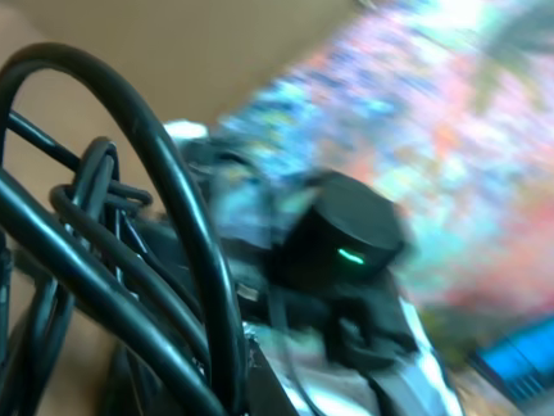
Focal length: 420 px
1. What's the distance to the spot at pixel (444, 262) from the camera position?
Roughly 1229 mm
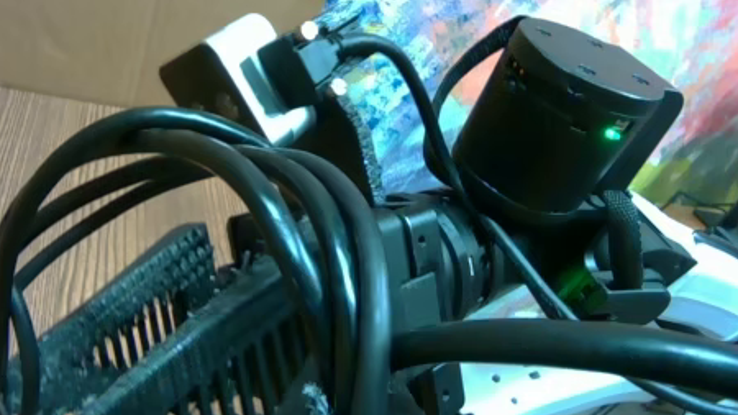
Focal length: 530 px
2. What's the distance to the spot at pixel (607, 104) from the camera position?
Roughly 174 mm
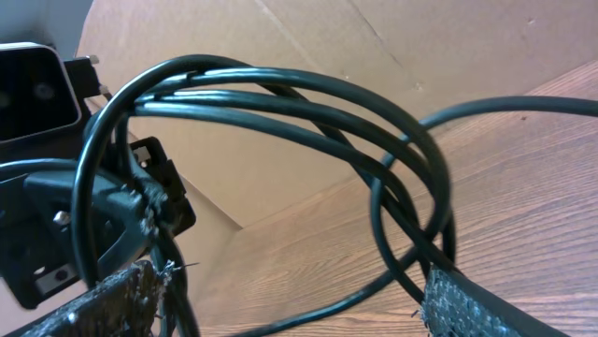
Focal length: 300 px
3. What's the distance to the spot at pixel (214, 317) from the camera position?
Roughly 837 mm
